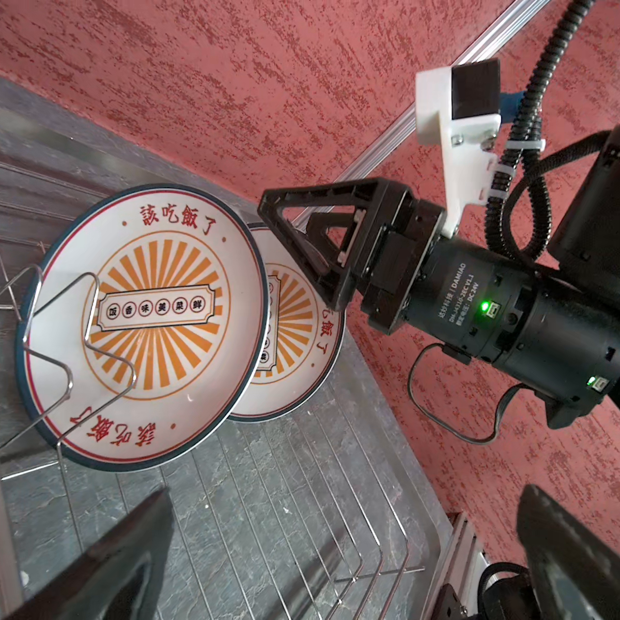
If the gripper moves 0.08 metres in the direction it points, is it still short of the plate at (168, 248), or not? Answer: yes
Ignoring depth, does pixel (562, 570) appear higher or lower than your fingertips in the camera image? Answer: lower
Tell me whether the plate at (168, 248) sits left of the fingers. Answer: yes
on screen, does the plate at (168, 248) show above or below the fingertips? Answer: above
